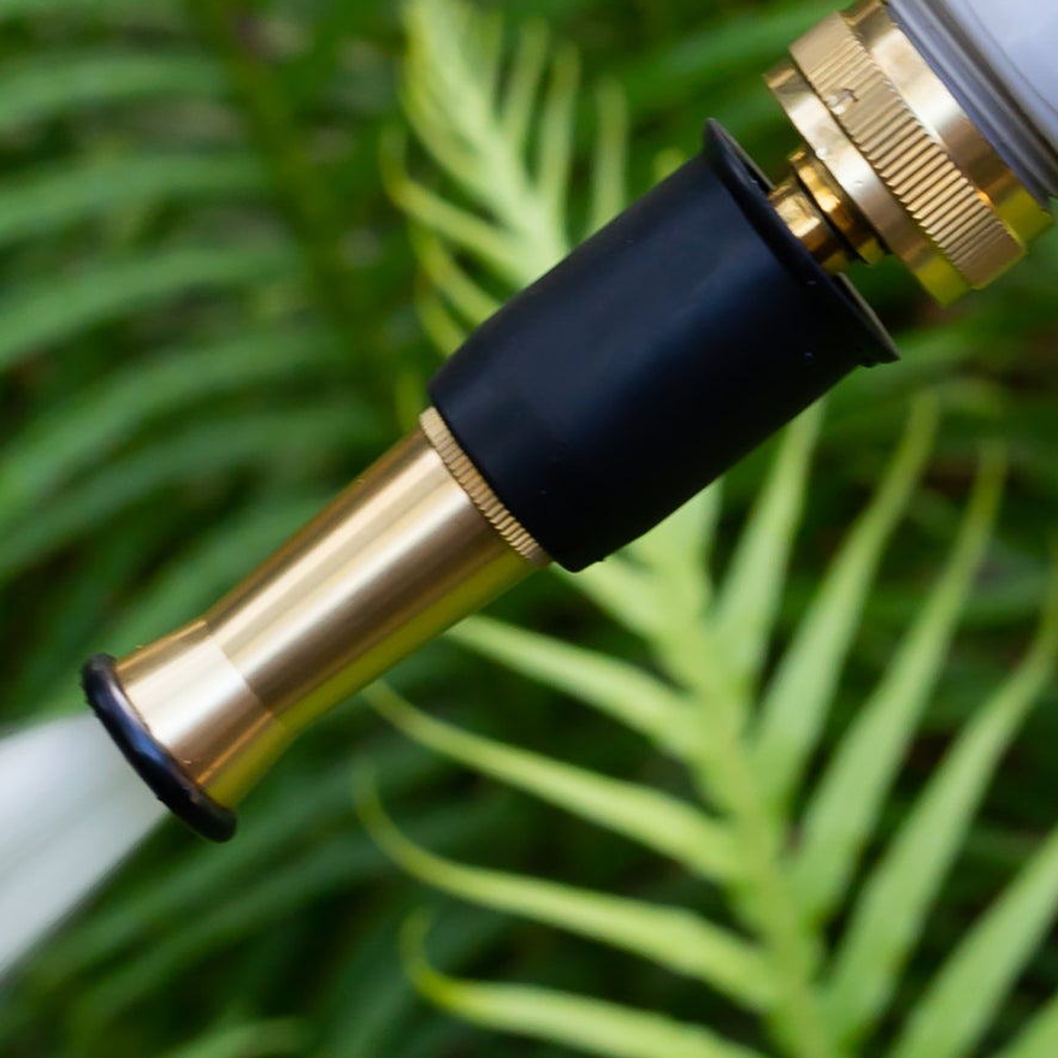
Q1. How much distance separates the camera from the black rubber grip sleeve at <654, 359>?
A1. Somewhere near 34.5 cm.

Q2. How far from the camera would you say the brass nozzle barrel at <311, 626> is?
A2. The camera is 35.5 cm from the brass nozzle barrel at <311, 626>.

Q3. How far does the spot at pixel <782, 362> sit from the brass nozzle barrel at <311, 626>?
A3. My estimate is 5.7 cm.

